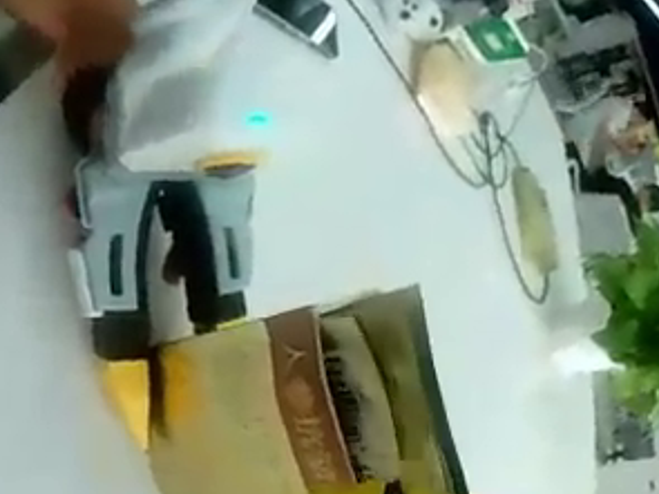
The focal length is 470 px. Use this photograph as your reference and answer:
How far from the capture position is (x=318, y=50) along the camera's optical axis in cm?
45.4

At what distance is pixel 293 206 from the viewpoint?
0.375 metres

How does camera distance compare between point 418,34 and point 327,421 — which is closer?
point 327,421

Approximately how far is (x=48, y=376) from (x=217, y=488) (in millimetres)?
101

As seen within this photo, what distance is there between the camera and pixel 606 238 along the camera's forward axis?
1514mm

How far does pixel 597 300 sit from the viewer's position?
0.773 meters

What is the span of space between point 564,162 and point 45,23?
1.633 m

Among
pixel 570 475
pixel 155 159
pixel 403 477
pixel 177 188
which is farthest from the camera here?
pixel 570 475

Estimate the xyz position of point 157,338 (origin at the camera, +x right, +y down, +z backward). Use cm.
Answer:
(-9.8, 5.0, -25.3)

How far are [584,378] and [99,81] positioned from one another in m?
1.120

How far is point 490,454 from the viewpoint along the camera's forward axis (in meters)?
0.512

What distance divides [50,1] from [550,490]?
85.7cm

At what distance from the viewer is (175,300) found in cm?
26.6

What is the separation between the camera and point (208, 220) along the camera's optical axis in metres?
0.231

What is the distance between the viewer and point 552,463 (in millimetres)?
678

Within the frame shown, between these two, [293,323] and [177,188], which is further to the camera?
[177,188]

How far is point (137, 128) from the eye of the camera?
166mm

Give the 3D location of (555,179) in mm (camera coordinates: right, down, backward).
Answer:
(639, -197, -1242)

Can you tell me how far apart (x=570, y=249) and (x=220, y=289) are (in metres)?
1.163

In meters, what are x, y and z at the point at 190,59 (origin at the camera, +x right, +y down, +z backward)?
(-0.051, -0.066, -0.156)

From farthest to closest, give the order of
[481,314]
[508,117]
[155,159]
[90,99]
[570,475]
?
[508,117], [570,475], [481,314], [90,99], [155,159]

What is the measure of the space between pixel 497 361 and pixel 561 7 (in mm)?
6243

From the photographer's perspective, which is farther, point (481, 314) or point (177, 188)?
point (481, 314)
